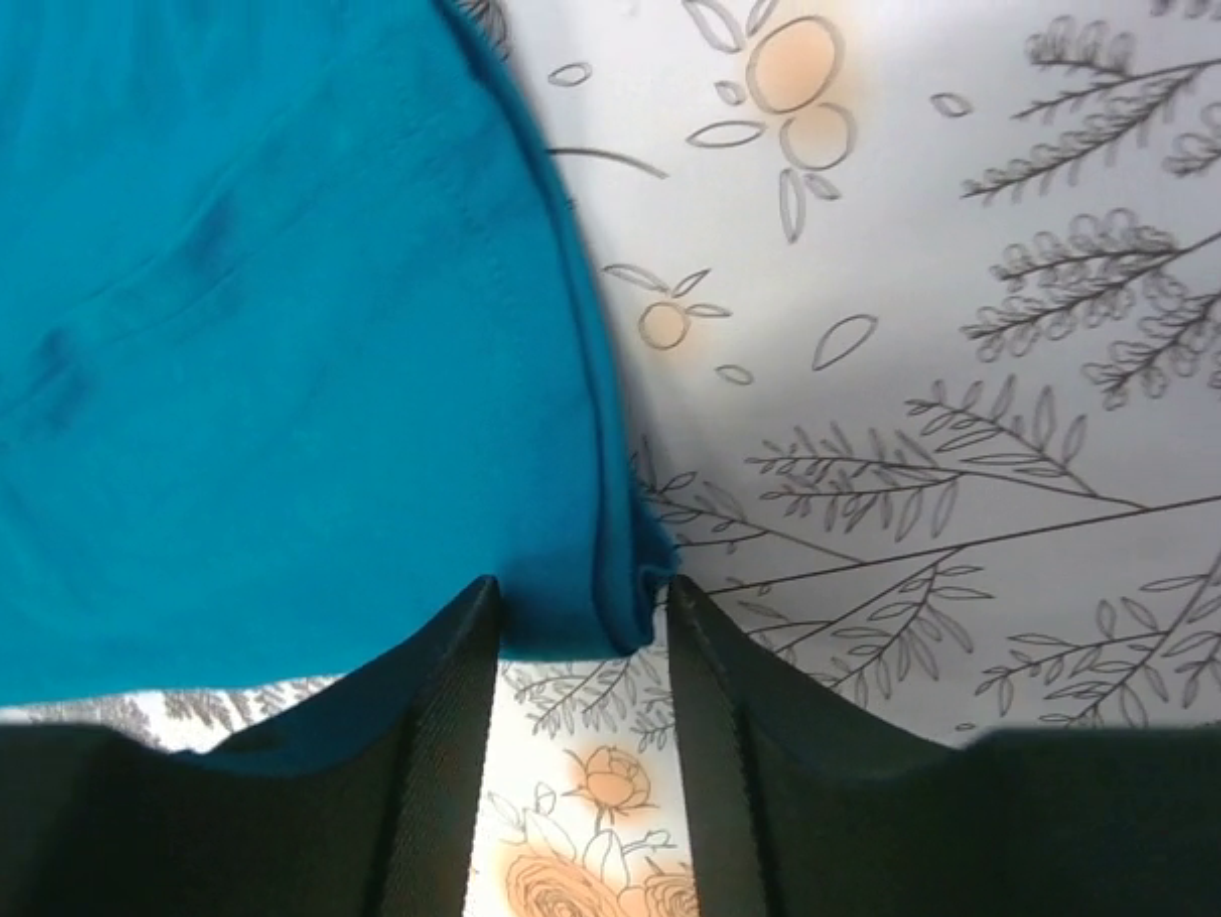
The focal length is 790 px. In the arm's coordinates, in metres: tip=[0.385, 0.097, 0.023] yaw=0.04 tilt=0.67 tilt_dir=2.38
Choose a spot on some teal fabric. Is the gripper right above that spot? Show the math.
Teal fabric: pixel (281, 373)
Going straight down, the gripper lands at: (583, 592)
Gap right in the image ~ -0.077 m
Gap up in the image ~ 0.032 m
Image right, in the arm's axes = (cos(yaw), sin(yaw)) = (cos(0.04), sin(0.04)) = (0.999, 0.040)
Image up, in the arm's axes = (-sin(yaw), cos(yaw)) = (-0.040, 0.999)
Move = gap right * image right + gap up * image up = -0.077 * (0.999, 0.040) + 0.032 * (-0.040, 0.999) = (-0.078, 0.029) m
New position = tip + move = (0.385, 0.097) + (-0.078, 0.029) = (0.307, 0.126) m
Length of the move = sqrt((-0.078)**2 + 0.029**2) = 0.083 m
Lined up (within 0.02 m)? 0.083 >= 0.02, so no
